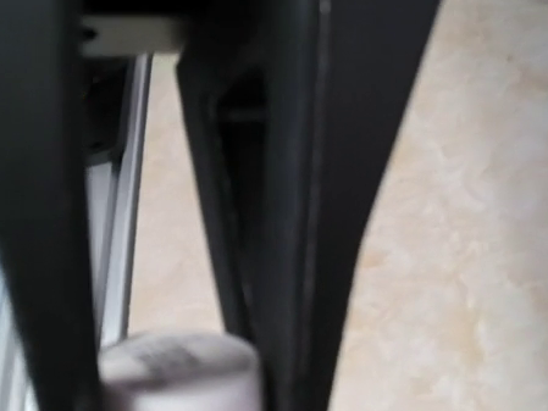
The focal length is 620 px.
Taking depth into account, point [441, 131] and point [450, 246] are 8 cm apart.
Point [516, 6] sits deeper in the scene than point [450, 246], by 9 cm.
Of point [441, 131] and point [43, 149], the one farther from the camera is point [441, 131].
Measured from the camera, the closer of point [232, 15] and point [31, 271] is point [31, 271].
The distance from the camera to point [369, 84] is 7 cm.
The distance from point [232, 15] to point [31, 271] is 5 cm.
